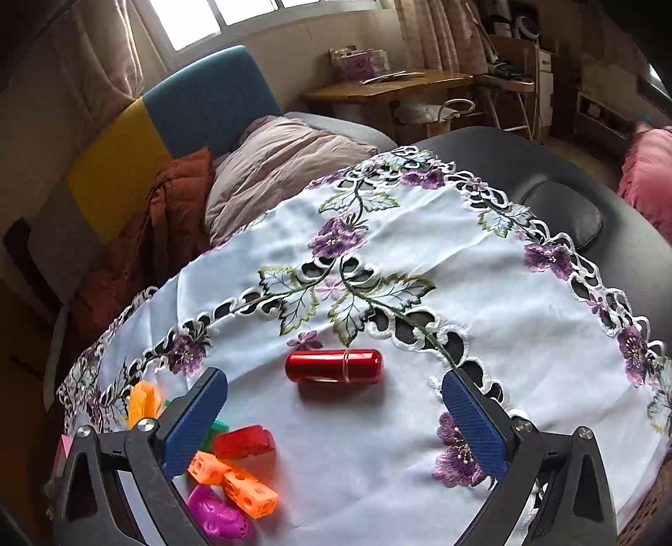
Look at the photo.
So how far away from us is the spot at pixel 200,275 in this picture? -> Somewhere near 0.310 m.
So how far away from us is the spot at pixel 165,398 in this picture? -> Somewhere near 0.216 m.
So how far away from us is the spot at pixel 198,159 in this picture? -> Somewhere near 0.513 m.
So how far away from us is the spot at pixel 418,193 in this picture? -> Somewhere near 0.286 m.
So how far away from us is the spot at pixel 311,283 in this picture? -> Somewhere near 0.249 m.
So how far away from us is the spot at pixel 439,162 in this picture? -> Somewhere near 0.314 m.
